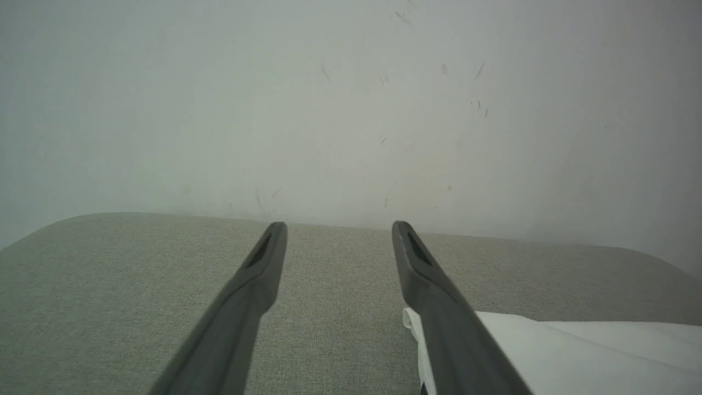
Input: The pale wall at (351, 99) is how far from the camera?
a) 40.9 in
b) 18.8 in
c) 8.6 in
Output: b
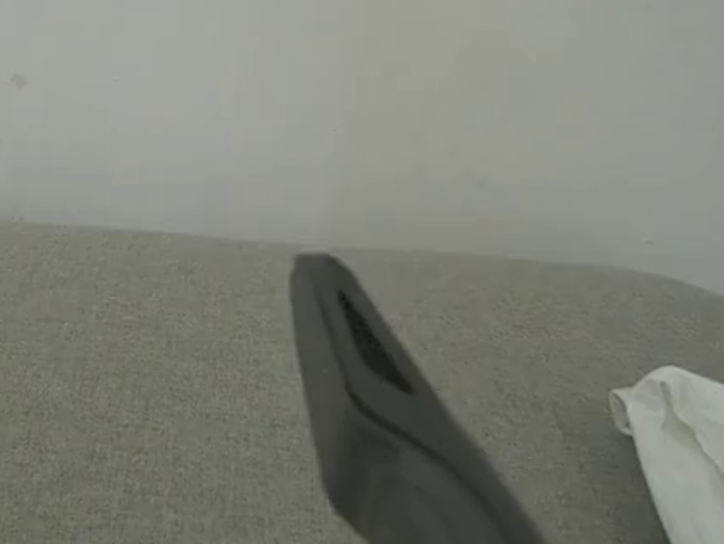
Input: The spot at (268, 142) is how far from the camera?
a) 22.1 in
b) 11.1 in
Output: a
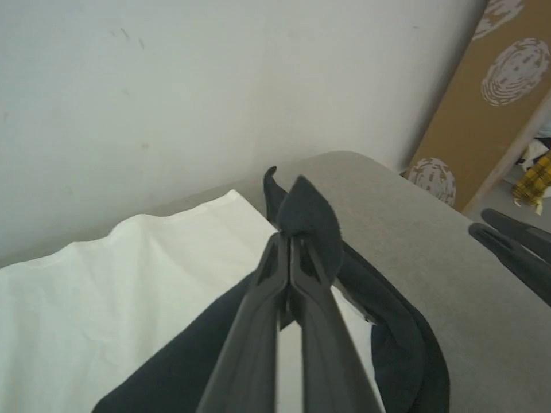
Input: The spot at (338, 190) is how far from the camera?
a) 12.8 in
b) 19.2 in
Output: b
